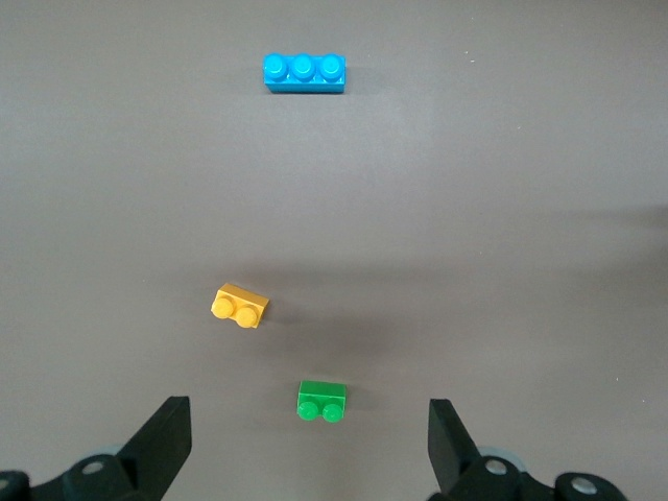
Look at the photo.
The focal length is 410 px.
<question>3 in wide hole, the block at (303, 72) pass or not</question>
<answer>yep</answer>
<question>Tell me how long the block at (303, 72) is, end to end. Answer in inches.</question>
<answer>3.6 in</answer>
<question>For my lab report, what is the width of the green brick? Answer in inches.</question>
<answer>2.4 in</answer>
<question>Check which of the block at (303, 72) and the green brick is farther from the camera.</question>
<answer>the green brick</answer>
